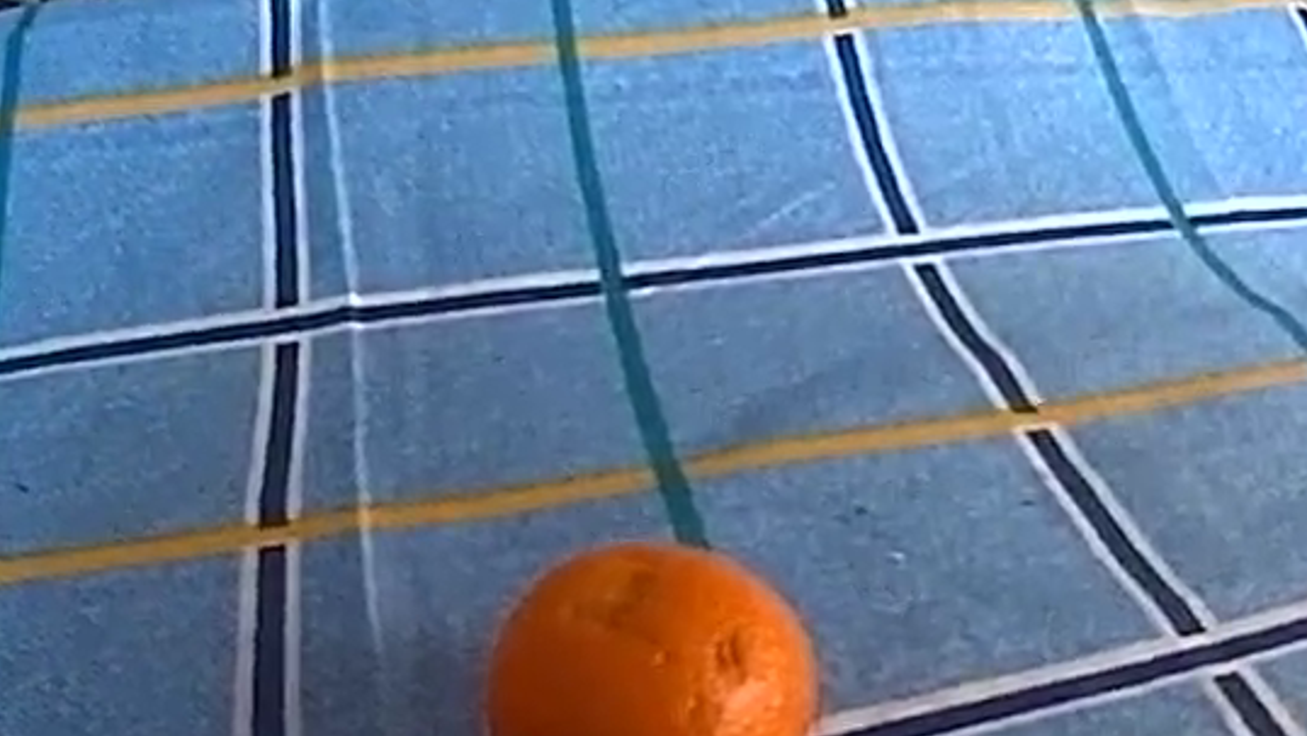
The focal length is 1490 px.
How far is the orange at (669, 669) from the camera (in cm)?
21.0
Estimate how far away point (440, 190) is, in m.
0.362
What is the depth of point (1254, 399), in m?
0.313
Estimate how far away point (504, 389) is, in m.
0.319
